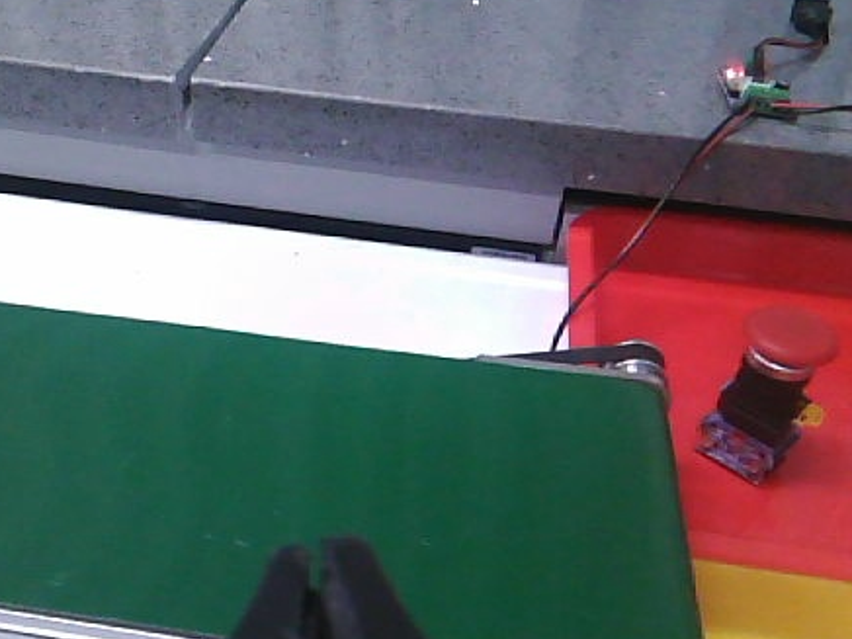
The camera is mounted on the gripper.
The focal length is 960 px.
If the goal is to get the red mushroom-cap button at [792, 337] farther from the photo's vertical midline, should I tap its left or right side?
left
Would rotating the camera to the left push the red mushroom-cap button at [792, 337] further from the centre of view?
yes
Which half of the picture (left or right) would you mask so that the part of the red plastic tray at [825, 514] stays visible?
left
